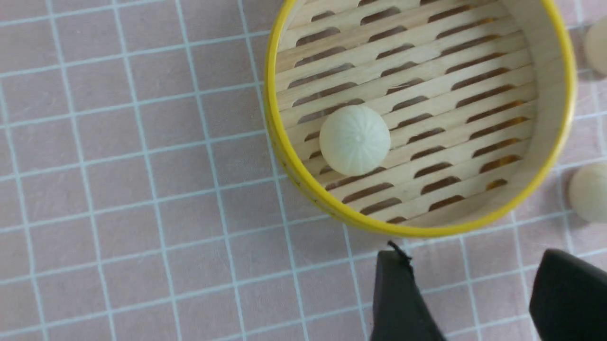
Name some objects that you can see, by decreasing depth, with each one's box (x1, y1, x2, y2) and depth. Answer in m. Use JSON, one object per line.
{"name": "yellow round bamboo steamer", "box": [264, 0, 577, 237], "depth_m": 0.316}
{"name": "white round dumpling", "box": [320, 105, 391, 176], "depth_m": 0.273}

